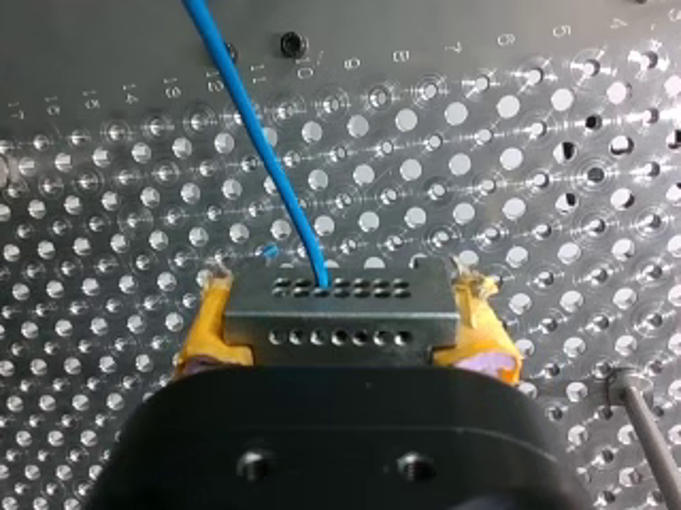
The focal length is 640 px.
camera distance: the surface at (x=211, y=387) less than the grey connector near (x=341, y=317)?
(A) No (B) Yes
B
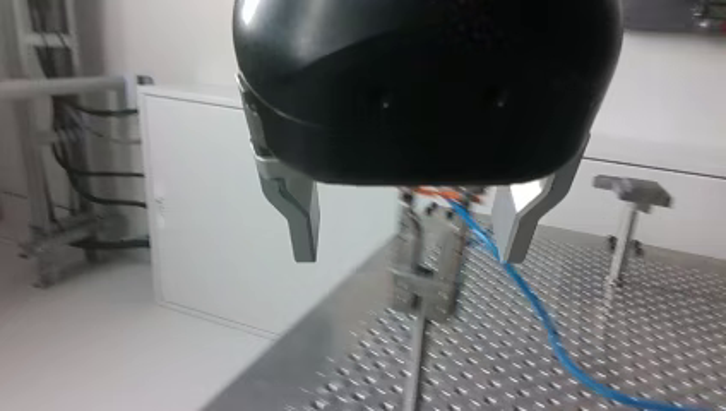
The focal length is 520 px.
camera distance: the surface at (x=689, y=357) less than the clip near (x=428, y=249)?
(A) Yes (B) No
B
